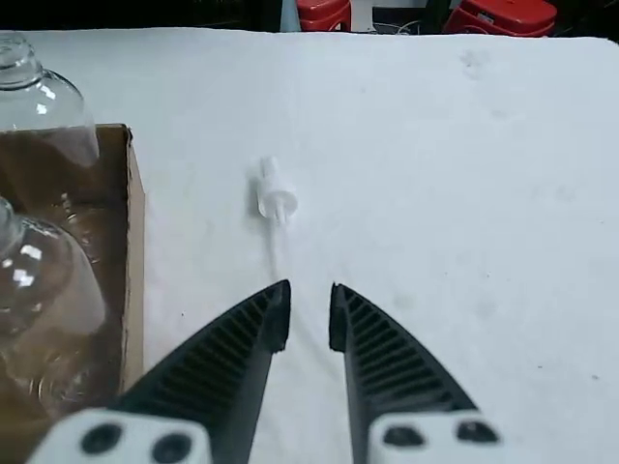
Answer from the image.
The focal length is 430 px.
Operator: Could you estimate how far the surface at (275, 197) is from the camera? Roughly is fine. Say it as you would aloud.
Robot: twenty-nine centimetres
Operator: Could you estimate how far the surface at (31, 94) is from the camera? Roughly is fine. Say it as you would aloud.
Robot: seventeen centimetres
Operator: Could you estimate how far the surface at (242, 63) is from the camera? Roughly is fine. Say it as you would aloud.
Robot: forty centimetres
Operator: Could you estimate how far the surface at (514, 194) is from the camera? Roughly is fine. Say it as you would aloud.
Robot: thirty-two centimetres
Operator: Could you estimate how far the surface at (281, 217) is from the camera? Roughly is fine. Say it as you would aloud.
Robot: twenty-eight centimetres
Operator: Could you estimate how far the surface at (245, 242) is from the camera? Roughly is fine. Say it as you would aloud.
Robot: twenty-seven centimetres
Operator: From where this photo was taken, how far away is the surface at (257, 107)? Roughly is fine. Say it as you would aloud.
Robot: thirty-six centimetres
Operator: Roughly how far is the surface at (275, 197) from the surface at (31, 94) in the actual scene? Roughly is fine. Say it as you would aloud.
Robot: fifteen centimetres
